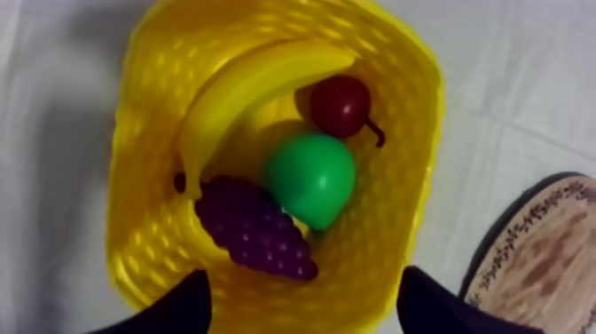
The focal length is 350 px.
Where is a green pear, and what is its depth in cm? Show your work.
Position in the image: (310, 178)
Endpoints: (275, 150), (348, 200)
Size in the image = sqrt((348 - 275)^2 + (200 - 150)^2) = 88 px
Real size: about 6.6 cm
Depth = focal length * real size / size in the image = 350 * 6.6 / 88 = 26.2 cm
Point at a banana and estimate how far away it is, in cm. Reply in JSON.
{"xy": [240, 92], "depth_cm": 23.9}
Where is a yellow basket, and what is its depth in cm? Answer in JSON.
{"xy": [142, 133], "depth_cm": 19.3}
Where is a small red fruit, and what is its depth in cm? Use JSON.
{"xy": [339, 104], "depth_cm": 24.6}
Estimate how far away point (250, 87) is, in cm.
23.9
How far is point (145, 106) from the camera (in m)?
0.189
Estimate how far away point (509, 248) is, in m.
0.307
